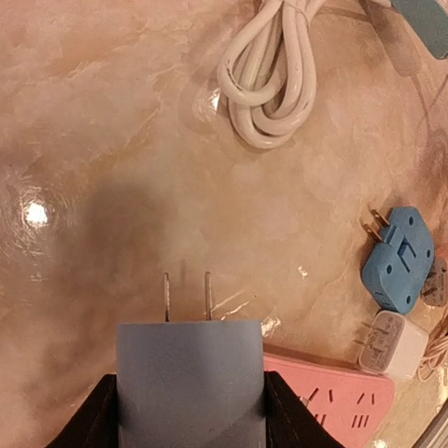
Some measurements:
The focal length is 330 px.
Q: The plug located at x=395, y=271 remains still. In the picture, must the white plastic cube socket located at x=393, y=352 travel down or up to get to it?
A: up
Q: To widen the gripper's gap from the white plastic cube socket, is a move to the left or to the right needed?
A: left
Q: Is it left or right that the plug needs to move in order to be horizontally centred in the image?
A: left
